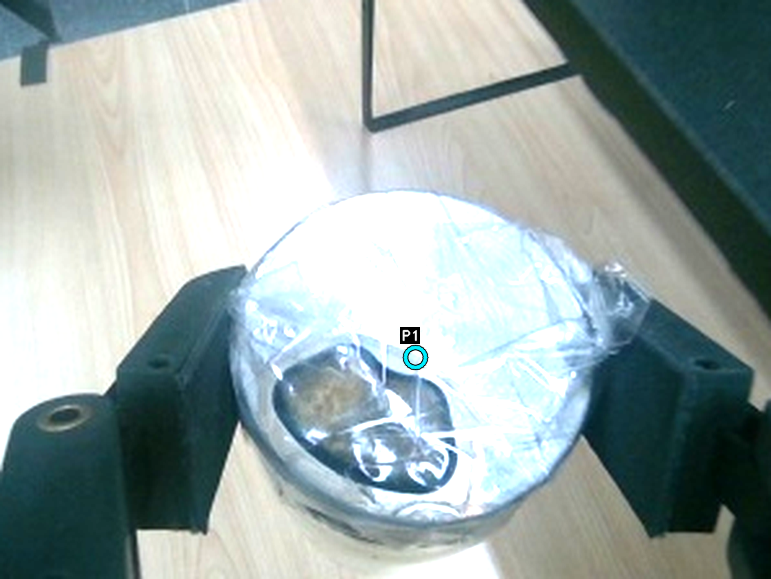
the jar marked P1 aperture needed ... 5.5 cm
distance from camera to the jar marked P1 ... 8.3 cm
